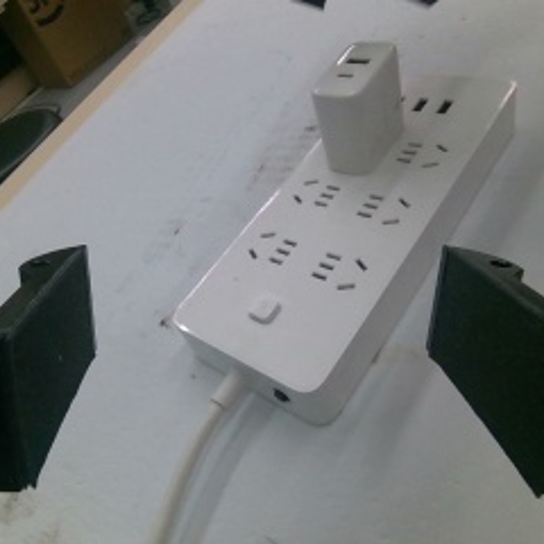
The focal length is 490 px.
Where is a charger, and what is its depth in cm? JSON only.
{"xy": [357, 107], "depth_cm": 23.3}
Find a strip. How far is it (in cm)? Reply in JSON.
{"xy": [350, 248], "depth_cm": 23.2}
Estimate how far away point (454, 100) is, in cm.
27.4
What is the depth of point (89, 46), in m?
2.44
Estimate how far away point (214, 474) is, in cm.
21.6
